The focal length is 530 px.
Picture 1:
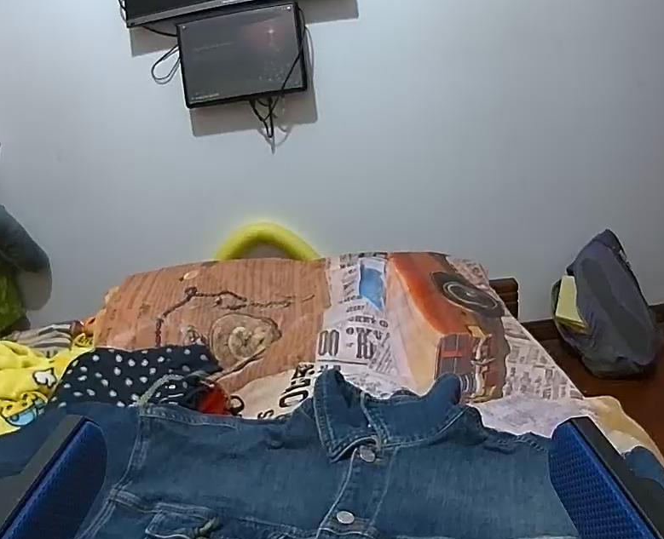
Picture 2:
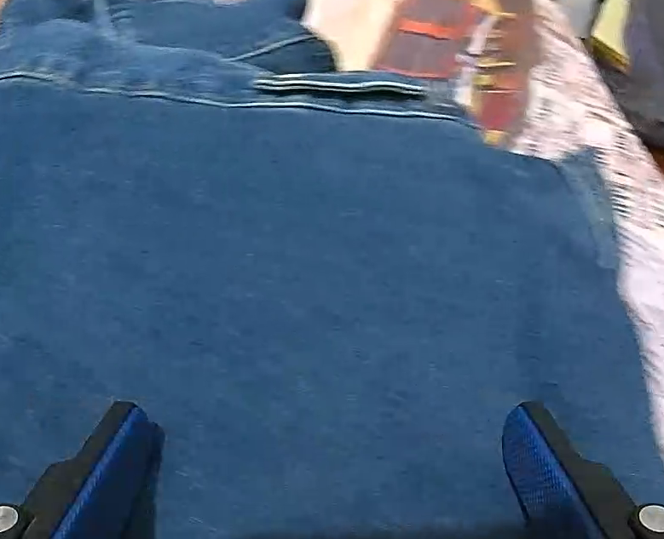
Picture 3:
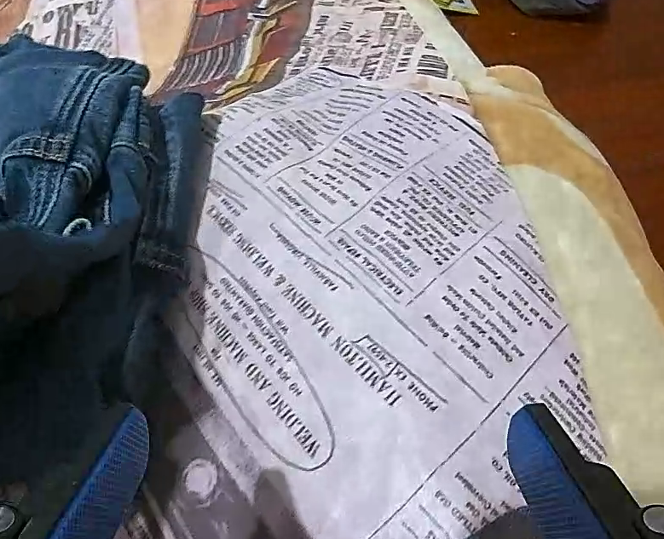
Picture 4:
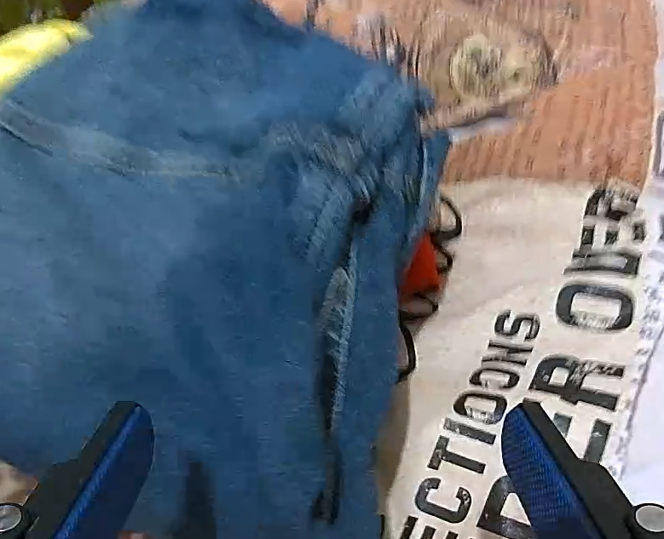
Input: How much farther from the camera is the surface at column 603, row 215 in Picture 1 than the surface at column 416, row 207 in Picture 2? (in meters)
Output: 1.54 m
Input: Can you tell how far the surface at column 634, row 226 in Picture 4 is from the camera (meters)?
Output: 0.25 m
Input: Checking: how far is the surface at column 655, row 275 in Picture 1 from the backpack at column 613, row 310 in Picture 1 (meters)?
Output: 0.43 m
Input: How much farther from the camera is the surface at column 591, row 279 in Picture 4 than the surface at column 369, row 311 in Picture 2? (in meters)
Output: 0.09 m
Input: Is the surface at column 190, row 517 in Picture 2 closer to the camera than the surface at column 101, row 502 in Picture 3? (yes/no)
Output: no
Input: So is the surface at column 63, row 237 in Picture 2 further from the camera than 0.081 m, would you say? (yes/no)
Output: yes
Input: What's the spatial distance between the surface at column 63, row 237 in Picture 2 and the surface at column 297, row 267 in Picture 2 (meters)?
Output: 0.08 m
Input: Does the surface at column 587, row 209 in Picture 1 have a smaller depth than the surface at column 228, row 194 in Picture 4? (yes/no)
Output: no
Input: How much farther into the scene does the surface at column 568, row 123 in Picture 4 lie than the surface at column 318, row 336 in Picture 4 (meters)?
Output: 0.19 m
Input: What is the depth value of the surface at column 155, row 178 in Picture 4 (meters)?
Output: 0.17 m
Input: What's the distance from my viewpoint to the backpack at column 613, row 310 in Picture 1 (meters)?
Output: 1.53 m
